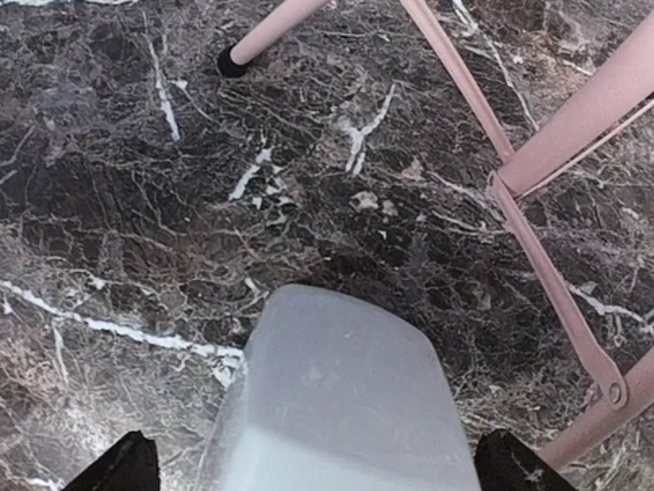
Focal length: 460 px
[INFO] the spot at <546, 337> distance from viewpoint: 26.0cm.
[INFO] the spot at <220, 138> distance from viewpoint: 27.7cm.
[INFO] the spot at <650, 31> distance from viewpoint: 10.6cm.
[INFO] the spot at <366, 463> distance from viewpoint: 7.3cm.
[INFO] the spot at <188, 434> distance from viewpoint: 24.1cm.
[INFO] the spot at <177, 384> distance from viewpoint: 24.6cm.
